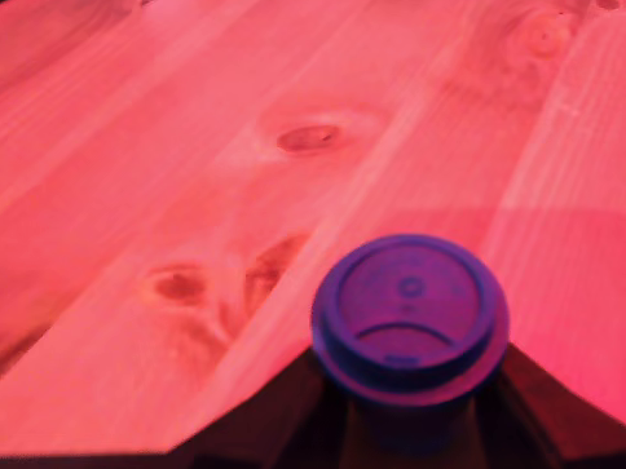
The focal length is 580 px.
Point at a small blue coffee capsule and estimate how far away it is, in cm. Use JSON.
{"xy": [410, 315], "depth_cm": 10.0}
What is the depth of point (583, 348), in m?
0.14
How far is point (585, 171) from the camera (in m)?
0.18
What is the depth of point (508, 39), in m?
0.24
